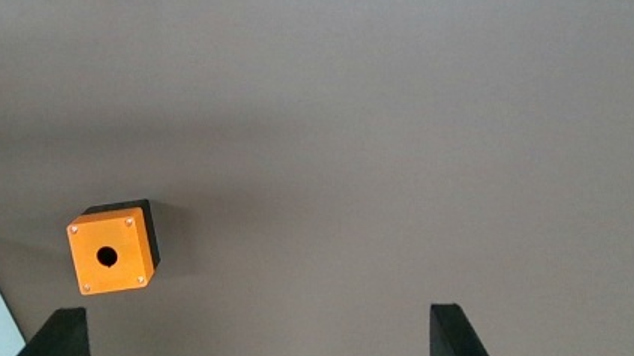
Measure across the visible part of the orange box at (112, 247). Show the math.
Physical span ≈ 8.6 cm
Edges: (73, 255), (155, 240)
Apparent span = √((155 − 73)² + (255 − 240)²) = 83 px
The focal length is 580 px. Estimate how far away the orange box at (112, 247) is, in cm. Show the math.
Distance from the camera = focal length × physical span / apparent span = 580 × 8.6 / 83 = 60.1 cm
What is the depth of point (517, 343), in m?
0.688
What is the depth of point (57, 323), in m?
0.137
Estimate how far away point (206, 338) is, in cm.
68.7
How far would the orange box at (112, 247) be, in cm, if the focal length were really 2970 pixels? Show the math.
Distance from the camera = focal length × physical span / apparent span = 2970 × 8.6 / 83 = 307.7 cm
